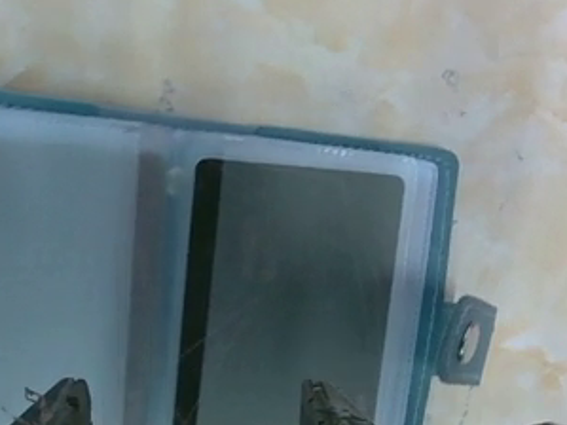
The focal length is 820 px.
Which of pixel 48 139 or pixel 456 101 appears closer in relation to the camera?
pixel 48 139

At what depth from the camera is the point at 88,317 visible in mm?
183

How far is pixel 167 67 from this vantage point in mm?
200

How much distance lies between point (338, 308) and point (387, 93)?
2.30 inches

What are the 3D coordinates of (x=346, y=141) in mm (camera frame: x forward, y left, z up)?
(218, -15, 18)

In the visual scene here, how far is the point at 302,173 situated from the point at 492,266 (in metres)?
0.072

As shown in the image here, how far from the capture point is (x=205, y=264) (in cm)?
19.4

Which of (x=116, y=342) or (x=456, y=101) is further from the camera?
(x=456, y=101)

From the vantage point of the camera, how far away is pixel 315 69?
215 mm

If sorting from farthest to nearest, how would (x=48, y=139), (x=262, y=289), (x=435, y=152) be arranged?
(x=435, y=152), (x=262, y=289), (x=48, y=139)

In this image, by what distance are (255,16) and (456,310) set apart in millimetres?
94

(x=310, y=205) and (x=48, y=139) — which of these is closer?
(x=48, y=139)

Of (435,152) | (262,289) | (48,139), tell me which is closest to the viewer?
(48,139)

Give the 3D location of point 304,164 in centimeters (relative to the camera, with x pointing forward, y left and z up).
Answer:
(20.0, -0.4, 1.1)

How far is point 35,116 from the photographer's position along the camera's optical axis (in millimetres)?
177

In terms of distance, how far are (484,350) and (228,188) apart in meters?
0.089

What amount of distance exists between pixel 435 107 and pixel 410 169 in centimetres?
2.7

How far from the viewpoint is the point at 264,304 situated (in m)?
0.200

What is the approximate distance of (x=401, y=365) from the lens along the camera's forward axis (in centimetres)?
21.8

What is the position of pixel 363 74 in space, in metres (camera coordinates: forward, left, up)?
(0.220, -0.020, 0.035)

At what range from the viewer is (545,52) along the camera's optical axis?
0.788 ft

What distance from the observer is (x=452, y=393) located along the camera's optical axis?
23.8 cm
